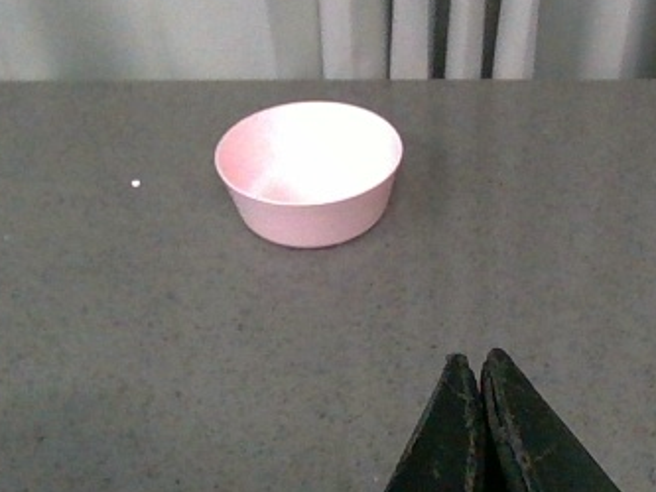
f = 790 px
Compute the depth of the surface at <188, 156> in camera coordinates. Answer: 591 mm
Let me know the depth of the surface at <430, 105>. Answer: 632 mm
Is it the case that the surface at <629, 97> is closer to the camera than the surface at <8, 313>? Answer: no
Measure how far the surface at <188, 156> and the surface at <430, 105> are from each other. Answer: 196 mm
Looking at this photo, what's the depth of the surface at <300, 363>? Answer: 427 mm
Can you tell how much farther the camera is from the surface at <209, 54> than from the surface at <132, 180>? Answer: 107 mm
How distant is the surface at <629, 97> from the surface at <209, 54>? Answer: 358 mm
